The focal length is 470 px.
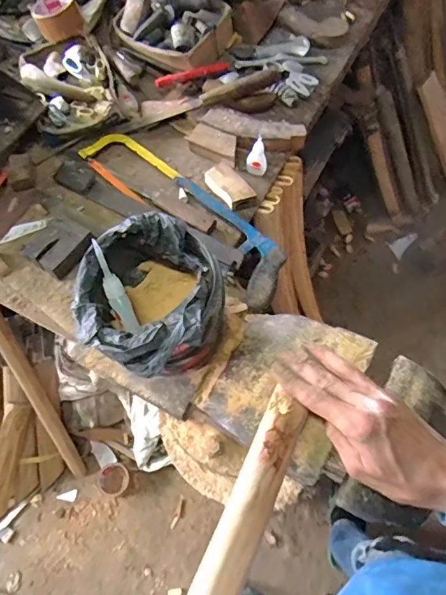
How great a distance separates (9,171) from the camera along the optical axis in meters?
0.79

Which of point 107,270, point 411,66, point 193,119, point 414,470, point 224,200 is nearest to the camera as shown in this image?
point 414,470

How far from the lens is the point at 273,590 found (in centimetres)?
121.8

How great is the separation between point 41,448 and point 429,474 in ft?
3.74

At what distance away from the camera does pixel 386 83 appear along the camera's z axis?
4.606 ft

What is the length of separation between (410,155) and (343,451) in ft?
4.67

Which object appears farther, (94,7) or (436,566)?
(94,7)

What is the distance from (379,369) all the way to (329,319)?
0.719 ft

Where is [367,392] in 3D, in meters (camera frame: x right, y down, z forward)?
(0.120, 0.078, 0.386)

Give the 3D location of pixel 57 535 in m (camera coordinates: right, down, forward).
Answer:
(-0.447, 0.641, 1.255)

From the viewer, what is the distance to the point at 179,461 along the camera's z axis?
0.63m

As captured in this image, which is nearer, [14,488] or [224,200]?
[224,200]

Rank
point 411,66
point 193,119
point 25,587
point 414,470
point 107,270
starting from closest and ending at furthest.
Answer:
point 414,470 → point 107,270 → point 193,119 → point 25,587 → point 411,66

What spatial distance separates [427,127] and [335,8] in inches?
26.79

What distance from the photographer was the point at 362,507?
405 mm

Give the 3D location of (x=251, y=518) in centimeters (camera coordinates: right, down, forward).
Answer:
(2.3, 17.2, 36.2)

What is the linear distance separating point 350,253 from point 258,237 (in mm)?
920

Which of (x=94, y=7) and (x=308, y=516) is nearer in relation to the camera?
(x=94, y=7)

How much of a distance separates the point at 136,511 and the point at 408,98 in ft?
4.83

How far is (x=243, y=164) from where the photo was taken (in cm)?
83.3

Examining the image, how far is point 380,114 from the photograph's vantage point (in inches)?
56.88

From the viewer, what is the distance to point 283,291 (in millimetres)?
1126

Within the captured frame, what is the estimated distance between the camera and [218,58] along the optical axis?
0.94 meters
